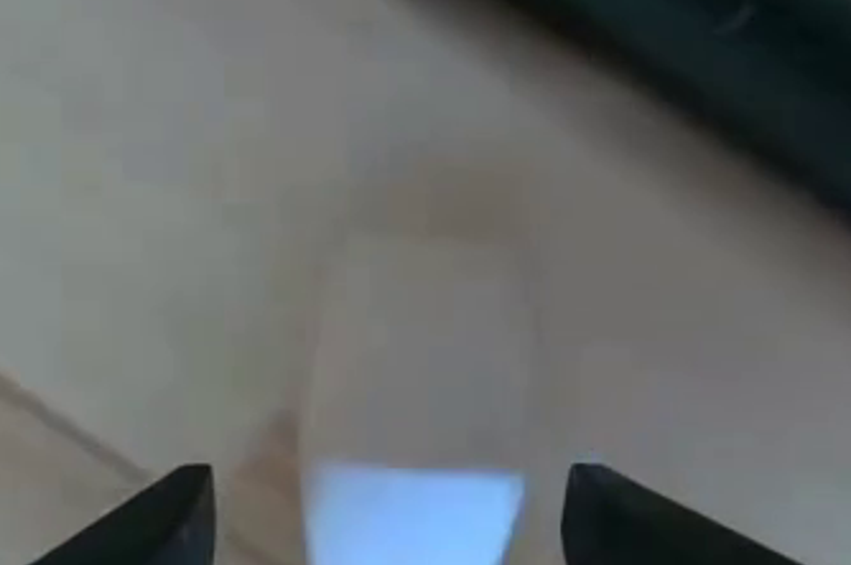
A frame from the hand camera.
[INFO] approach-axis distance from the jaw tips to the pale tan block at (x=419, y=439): 24 millimetres
